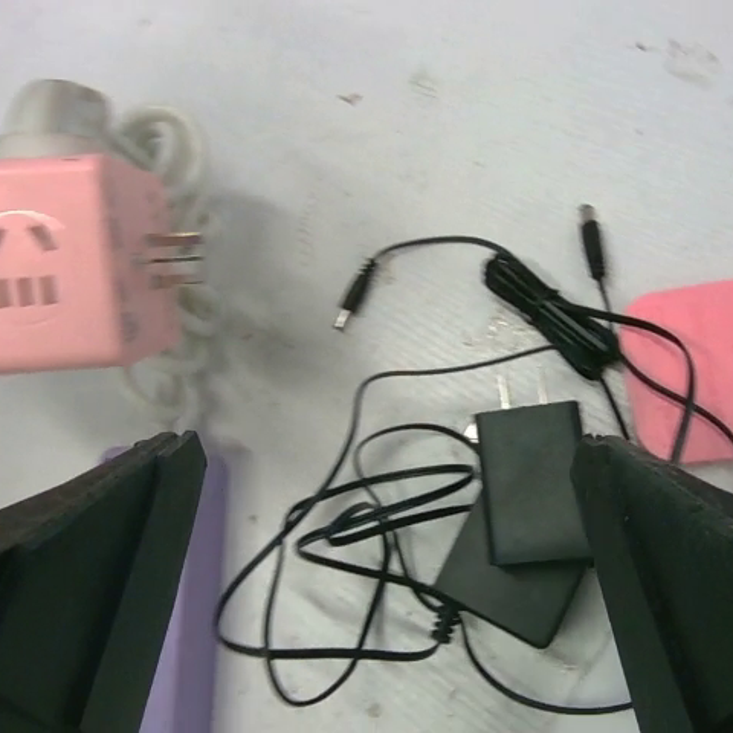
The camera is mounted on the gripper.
The Euclidean distance from the gripper fingertips to the pink socket cube near (x=60, y=298) is 10.2 cm.
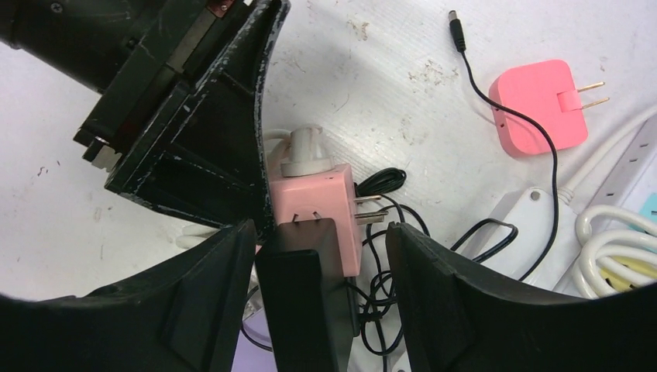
The Euclidean distance from the gripper fingertips to the pink adapter near (x=534, y=89) is 19.7 cm.
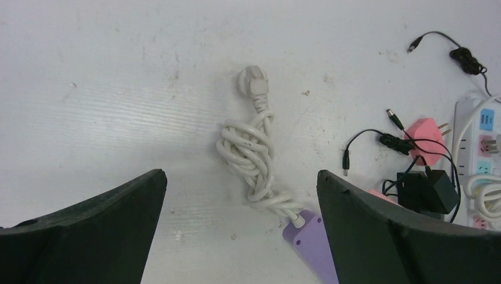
The Euclidean distance from the gripper fingertips to the pink plastic cube socket near (x=423, y=130) is 35.0 cm.
